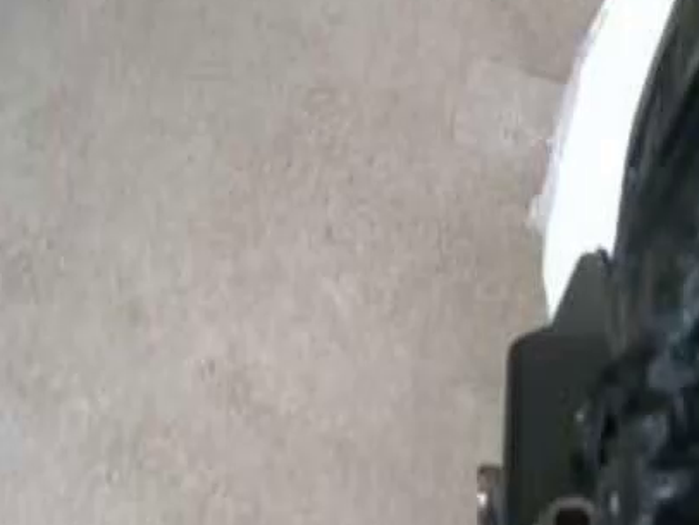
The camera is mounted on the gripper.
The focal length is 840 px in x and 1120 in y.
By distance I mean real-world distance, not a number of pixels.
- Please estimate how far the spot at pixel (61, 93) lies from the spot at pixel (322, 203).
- Roughly 7.6 in.
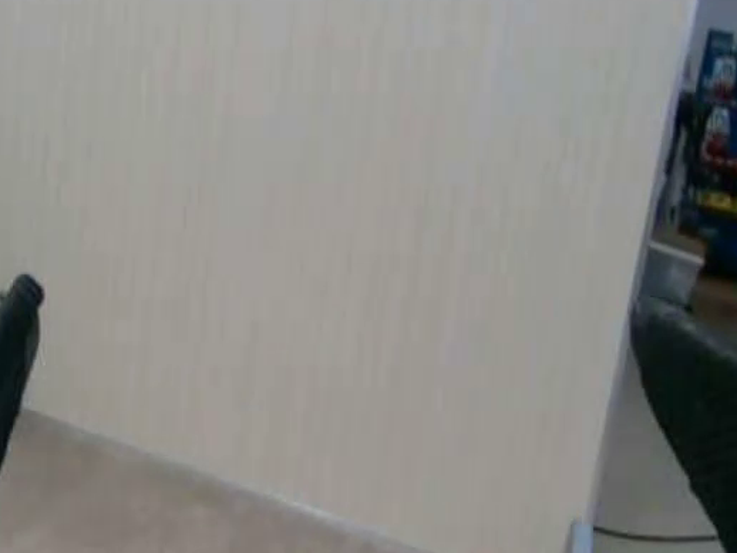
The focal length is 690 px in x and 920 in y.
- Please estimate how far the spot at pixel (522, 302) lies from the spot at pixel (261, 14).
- Roughly 20.7 in.
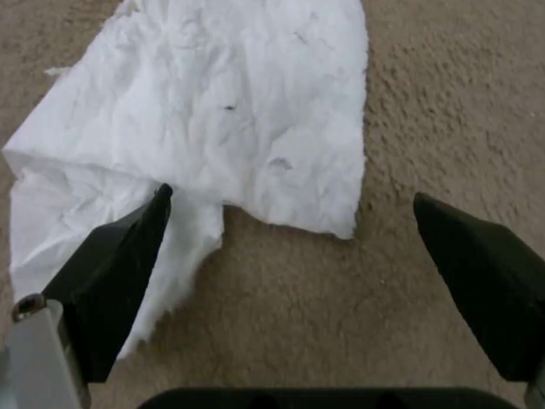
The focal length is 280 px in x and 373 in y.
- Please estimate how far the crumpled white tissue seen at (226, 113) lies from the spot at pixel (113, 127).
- Roughly 1.7 in.
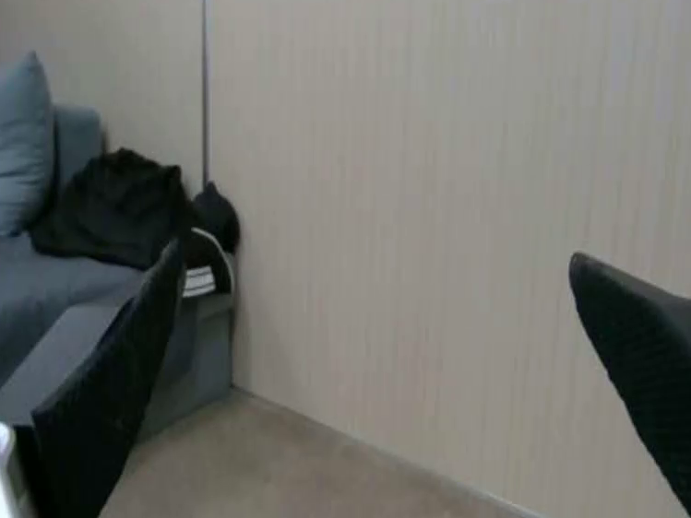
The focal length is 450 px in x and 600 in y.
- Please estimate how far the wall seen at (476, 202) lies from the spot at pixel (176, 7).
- Roughly 33.9 in.
